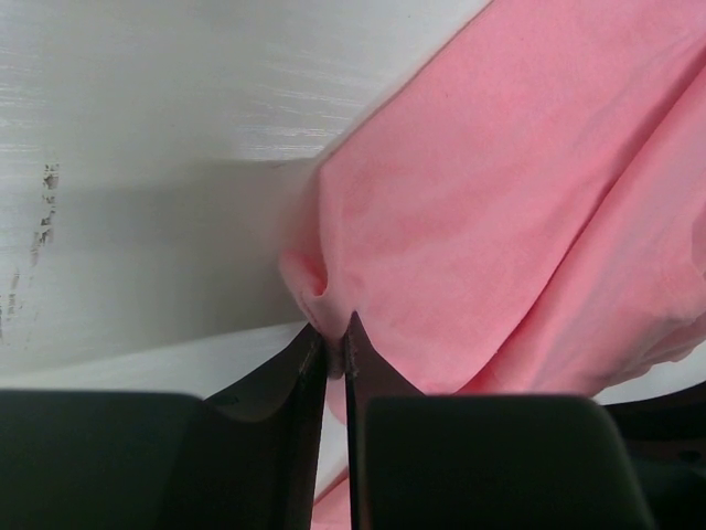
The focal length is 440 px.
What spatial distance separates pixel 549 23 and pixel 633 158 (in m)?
0.084

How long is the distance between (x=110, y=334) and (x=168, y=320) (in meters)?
0.015

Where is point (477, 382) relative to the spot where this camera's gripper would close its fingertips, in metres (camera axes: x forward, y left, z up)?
(0.056, -0.065, -0.037)

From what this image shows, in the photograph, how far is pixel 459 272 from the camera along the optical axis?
0.163 metres

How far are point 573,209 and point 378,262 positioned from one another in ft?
0.300

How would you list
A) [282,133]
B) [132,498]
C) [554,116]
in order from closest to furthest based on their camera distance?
1. [132,498]
2. [282,133]
3. [554,116]

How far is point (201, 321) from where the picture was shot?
0.132 metres

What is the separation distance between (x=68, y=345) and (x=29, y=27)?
0.077 m

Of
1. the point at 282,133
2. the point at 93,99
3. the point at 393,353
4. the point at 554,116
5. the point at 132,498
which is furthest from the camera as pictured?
the point at 393,353

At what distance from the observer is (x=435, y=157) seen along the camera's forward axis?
13.0 centimetres

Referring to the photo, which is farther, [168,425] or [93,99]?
[93,99]

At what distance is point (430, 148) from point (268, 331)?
79mm

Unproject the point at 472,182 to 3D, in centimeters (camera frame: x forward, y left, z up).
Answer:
(14.2, -3.9, 2.8)

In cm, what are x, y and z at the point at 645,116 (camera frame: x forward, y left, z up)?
(16.8, -11.5, 6.0)

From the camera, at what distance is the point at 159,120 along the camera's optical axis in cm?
9.6

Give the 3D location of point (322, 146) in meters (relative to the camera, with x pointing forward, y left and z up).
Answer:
(0.115, 0.008, 0.032)

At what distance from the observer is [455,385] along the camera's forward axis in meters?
0.200

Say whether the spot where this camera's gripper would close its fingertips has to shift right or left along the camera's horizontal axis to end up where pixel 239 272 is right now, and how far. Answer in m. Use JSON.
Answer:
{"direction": "left", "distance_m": 0.027}

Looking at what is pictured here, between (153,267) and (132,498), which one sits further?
(153,267)

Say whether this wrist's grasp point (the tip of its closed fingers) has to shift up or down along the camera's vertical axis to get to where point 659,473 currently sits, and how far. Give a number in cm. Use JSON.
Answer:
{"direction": "down", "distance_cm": 7.8}

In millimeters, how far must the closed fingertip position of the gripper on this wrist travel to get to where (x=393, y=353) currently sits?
35

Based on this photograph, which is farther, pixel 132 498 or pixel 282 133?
pixel 282 133

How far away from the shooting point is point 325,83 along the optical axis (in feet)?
0.346

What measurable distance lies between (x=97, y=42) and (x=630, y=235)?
212 millimetres

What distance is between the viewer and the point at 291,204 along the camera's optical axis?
0.121m

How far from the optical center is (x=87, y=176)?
0.315 ft

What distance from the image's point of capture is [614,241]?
0.191 m
